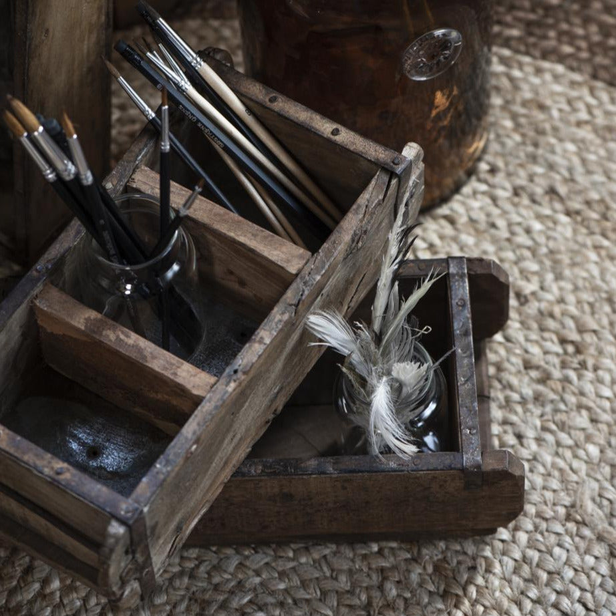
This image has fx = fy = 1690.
How wide is the white feather @ (387, 423), so I know how far to open the claw (centimetres)? Round it. -> ~2 cm
How wide is the bundle of feathers @ (384, 353), so I know how far to open the claw (centimetres)? Round it. -> ~8 cm
How wide is the glass jar @ (147, 282), so I know how far to open the claw (centimetres)? Round it. -> ~7 cm
What distance is the bundle of paintbrushes @ (116, 234) from the camera at (centimetres)? Round it. -> ~99 cm
Estimate the real-world distance between the white feather @ (387, 423) and the glass jar @ (147, 282). Measure in centimetres. Round it. -> ~17 cm
Give me the range from the camera to the paintbrush @ (164, 202). Measure in centimetres. Round it. -> ~99 cm
Depth estimate for the white feather @ (387, 423), please. Measure in centimetres. Round it. -> ~105 cm
